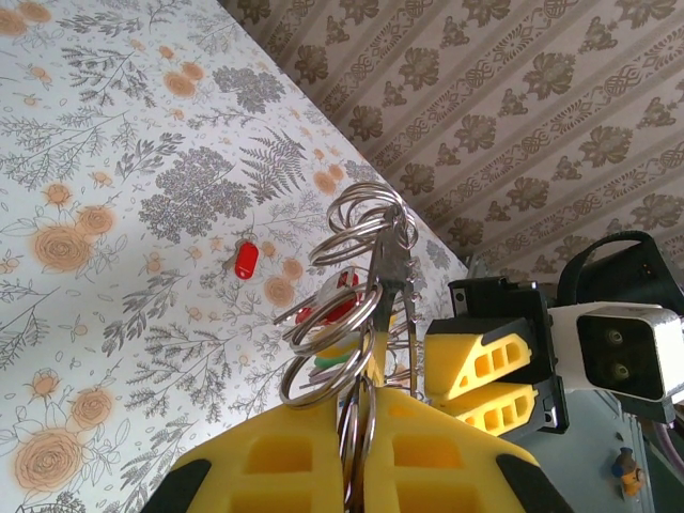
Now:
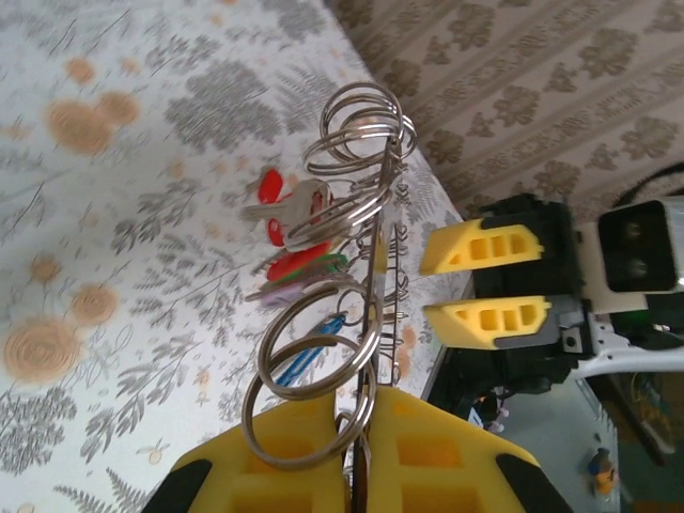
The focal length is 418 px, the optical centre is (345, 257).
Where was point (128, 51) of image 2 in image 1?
[99, 165]
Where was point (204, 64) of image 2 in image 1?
[171, 158]
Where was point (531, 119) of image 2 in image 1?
[492, 142]
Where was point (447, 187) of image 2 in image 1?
[426, 216]
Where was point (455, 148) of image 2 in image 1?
[427, 178]
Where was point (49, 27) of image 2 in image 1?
[27, 162]
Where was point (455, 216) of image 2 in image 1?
[437, 243]
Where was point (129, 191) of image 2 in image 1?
[114, 295]
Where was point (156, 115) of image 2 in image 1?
[131, 218]
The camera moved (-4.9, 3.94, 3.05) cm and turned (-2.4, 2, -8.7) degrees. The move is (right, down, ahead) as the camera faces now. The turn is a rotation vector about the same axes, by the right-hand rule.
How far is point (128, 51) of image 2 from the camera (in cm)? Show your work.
In image 1: (99, 165)
Lens distortion: small
Corrected for the turn = (99, 165) rotated by (2.4, -2, 8.7) degrees = (95, 106)
Shift in y = 106 - 51 = 55 px
Pixels from centre = 106 - 257 = -151 px
Depth = (focal length × move down - pixels from centre × move ahead) / shift = (418 × 3.94 - (-151) × 3.05) / 55 = (1646.92 - (-460.55)) / 55 = 2107.47 / 55 = 38.3 cm
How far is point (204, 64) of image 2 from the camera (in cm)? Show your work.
In image 1: (171, 158)
Lens distortion: small
Corrected for the turn = (171, 158) rotated by (2.4, -2, 8.7) degrees = (170, 111)
Shift in y = 111 - 64 = 47 px
Pixels from centre = 111 - 257 = -146 px
Depth = (focal length × move down - pixels from centre × move ahead) / shift = (418 × 3.94 - (-146) × 3.05) / 47 = (1646.92 - (-445.3)) / 47 = 2092.22 / 47 = 44.5 cm
